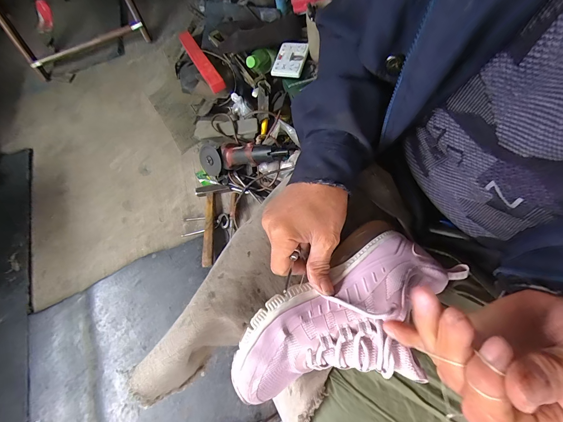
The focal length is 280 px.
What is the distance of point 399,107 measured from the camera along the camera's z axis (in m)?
0.239

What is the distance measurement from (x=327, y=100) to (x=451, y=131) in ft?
0.397

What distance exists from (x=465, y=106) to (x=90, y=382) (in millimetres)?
913

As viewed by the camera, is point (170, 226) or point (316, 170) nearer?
point (316, 170)

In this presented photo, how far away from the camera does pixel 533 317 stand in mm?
192

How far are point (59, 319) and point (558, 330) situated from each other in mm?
969

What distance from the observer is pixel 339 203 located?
0.275 metres

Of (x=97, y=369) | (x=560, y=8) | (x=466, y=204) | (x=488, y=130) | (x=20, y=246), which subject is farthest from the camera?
(x=20, y=246)

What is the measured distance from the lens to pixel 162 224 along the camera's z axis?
0.812m

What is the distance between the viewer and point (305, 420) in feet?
0.868

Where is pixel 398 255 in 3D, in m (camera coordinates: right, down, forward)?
(0.116, 0.044, 0.273)

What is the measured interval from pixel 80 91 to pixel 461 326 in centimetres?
115.6

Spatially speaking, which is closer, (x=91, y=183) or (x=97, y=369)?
(x=97, y=369)

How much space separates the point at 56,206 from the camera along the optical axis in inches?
33.18

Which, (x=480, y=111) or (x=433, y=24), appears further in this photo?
(x=480, y=111)

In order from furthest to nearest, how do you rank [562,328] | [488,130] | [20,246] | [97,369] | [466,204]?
[20,246] → [97,369] → [466,204] → [488,130] → [562,328]

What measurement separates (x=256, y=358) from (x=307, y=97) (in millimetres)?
273

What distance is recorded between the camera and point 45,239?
0.812m

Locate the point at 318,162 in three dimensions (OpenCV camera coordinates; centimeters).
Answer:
(3.8, -5.0, 28.5)

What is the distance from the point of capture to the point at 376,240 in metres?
0.295

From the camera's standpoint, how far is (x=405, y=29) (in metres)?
0.232

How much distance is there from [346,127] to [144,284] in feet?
2.306

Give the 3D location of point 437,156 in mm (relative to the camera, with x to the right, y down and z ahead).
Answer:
(156, -54, 276)
